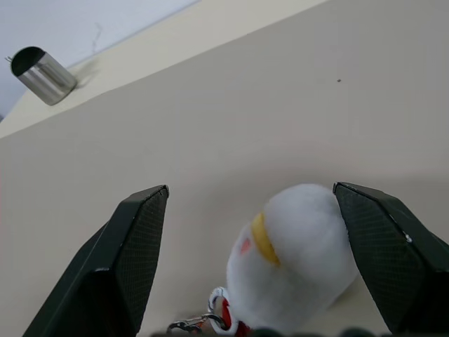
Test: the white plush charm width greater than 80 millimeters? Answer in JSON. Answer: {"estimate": false}
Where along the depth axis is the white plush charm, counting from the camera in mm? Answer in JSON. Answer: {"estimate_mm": 95}
